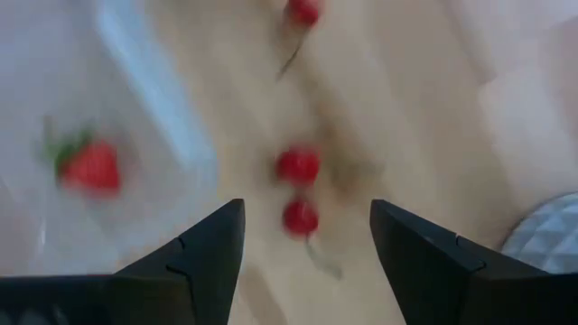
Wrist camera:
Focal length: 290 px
Operator: camera distance: the point at [465, 253] less than the point at [327, 41]? Reply YES or NO.
Robot: YES
Operator: Checking: how far is the point at [517, 100] from my camera right now?
Robot: The point at [517, 100] sits about 19.4 centimetres away.
Operator: Give the 3D distance separating the point at [553, 172] and the point at [22, 181].
Robot: Around 36.6 centimetres, point to point.
